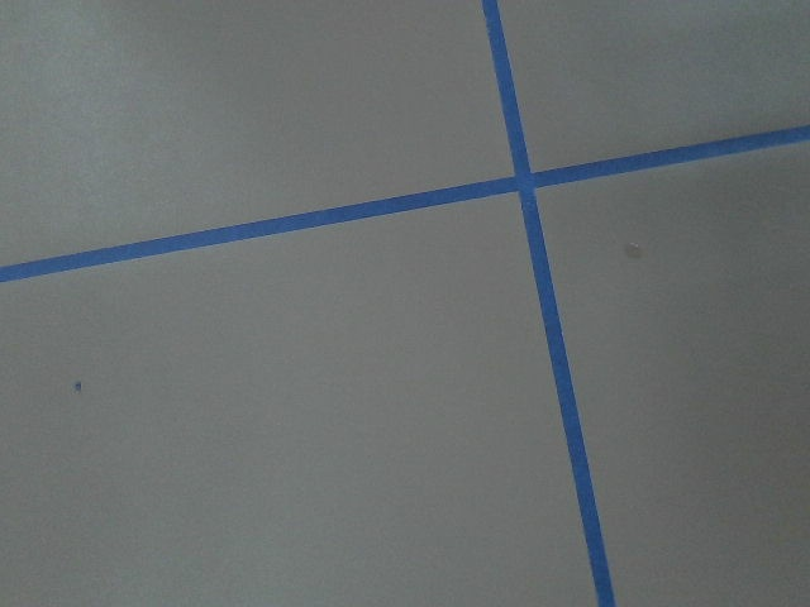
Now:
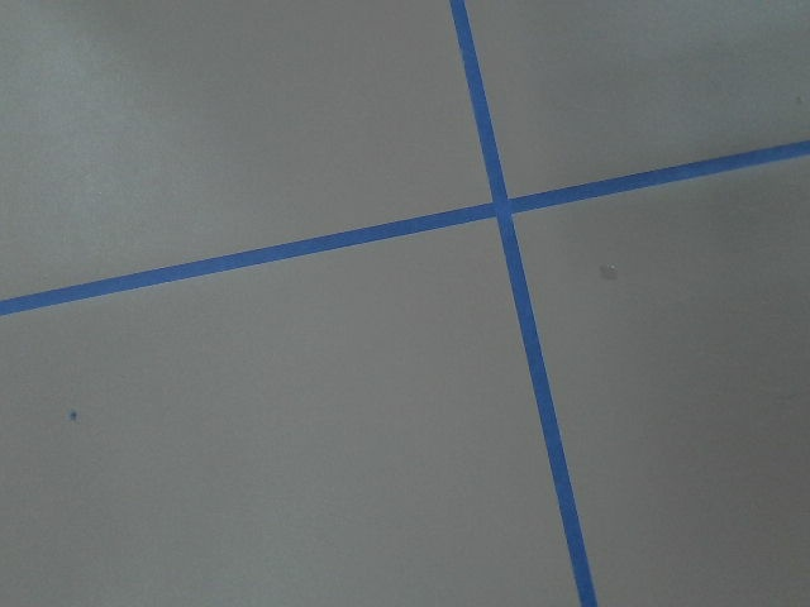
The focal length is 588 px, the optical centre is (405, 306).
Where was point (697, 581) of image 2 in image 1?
[717, 569]
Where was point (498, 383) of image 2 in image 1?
[516, 363]
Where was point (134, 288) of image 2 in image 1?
[143, 257]
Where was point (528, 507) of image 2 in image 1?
[544, 490]
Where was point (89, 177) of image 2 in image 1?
[97, 141]
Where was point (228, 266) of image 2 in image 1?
[240, 236]
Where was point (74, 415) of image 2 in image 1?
[78, 386]
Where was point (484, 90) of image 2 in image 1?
[508, 60]
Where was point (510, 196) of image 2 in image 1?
[533, 170]
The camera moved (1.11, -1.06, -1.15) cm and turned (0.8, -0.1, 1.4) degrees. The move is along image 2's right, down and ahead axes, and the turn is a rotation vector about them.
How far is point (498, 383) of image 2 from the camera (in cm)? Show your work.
Match in image 1: (516, 363)
Lens distortion: small
With the camera's turn undone = (516, 363) rotated by (-0.8, 0.1, -1.4) degrees = (519, 369)
Parallax in x = 519 - 498 = 21 px
Pixels from centre = 519 - 405 = 114 px
Depth = (focal length * move right - pixels from centre * move ahead) / parallax = (588 * 1.11 - 114 * (-1.15)) / 21 = (652.68 - (-131.1)) / 21 = 783.78 / 21 = 37.3 cm
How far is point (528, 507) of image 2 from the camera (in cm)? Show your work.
Match in image 1: (544, 490)
Lens distortion: small
With the camera's turn undone = (544, 490) rotated by (-0.8, 0.1, -1.4) degrees = (550, 496)
Parallax in x = 550 - 528 = 22 px
Pixels from centre = 550 - 405 = 145 px
Depth = (focal length * move right - pixels from centre * move ahead) / parallax = (588 * 1.11 - 145 * (-1.15)) / 22 = (652.68 - (-166.75)) / 22 = 819.43 / 22 = 37.2 cm
